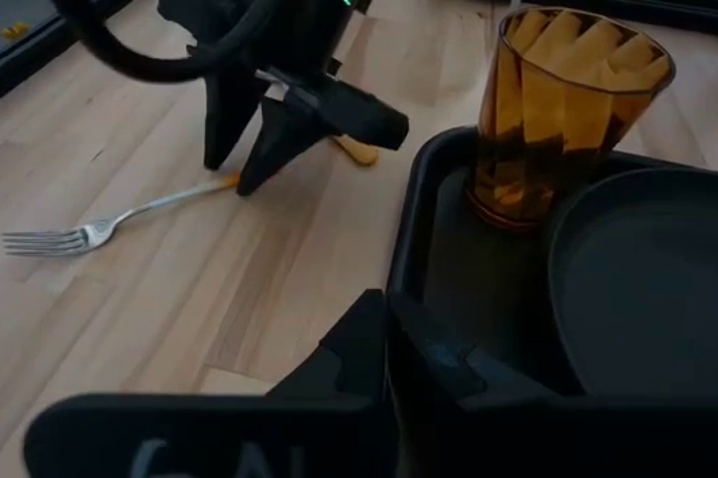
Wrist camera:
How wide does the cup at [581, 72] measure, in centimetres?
Approximately 8.3 cm.
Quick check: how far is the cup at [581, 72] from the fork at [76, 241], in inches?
Straight line: 12.8 in.
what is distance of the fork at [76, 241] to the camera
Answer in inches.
About 10.4 in.
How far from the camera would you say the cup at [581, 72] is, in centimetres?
Maybe 26.4 cm.
